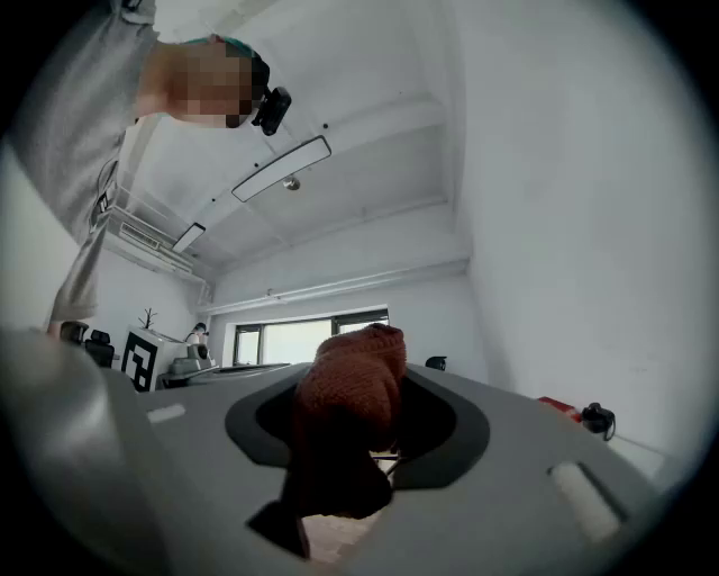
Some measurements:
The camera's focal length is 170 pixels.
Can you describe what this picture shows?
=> A fisheye view from a gripper shows a bunched reddish-brown fabric item in front of it, in a white room with a window, ceiling lights and a person with a blurred face leaning in at the upper left.
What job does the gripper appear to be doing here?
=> It seems to be picking up or moving a bunched reddish-brown cloth.
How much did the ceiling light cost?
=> Can't tell from the photo.
How much distance lies between the spot at <236, 322> and the cloth seen at <347, 412>, point to point? Give it in centimetres. Leave out the unit.
=> 422
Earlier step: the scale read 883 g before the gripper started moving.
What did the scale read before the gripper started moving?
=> The scale read 883 g.
